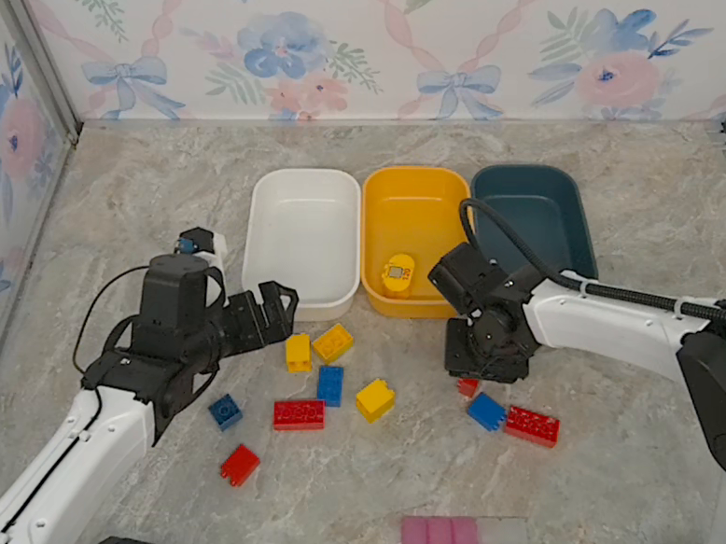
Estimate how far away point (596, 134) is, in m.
1.230
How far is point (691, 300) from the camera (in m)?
0.547
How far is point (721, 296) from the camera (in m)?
1.020
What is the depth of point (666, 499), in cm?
84.1
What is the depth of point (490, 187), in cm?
106.1
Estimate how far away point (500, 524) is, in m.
0.808
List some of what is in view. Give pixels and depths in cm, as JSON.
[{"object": "red long brick", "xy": [529, 425], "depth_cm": 88.5}, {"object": "blue brick", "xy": [485, 411], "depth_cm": 90.3}, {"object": "pink block strip", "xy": [420, 536], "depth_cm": 80.0}, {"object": "blue small brick", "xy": [225, 412], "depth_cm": 88.5}, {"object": "red long brick", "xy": [287, 415], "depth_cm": 88.7}, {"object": "yellow brick studs up", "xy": [337, 341], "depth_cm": 95.6}]
